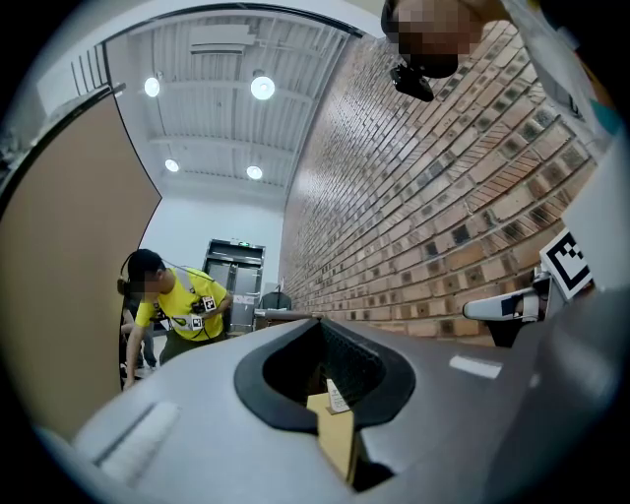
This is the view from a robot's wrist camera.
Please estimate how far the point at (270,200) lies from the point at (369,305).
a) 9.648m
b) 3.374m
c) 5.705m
c
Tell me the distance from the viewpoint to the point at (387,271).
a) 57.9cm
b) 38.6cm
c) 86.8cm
a
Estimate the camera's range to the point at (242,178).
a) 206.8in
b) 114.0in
a
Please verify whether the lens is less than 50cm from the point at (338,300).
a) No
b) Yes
a
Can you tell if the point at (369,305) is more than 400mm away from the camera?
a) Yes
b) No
a
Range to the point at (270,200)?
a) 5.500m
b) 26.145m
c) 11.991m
a
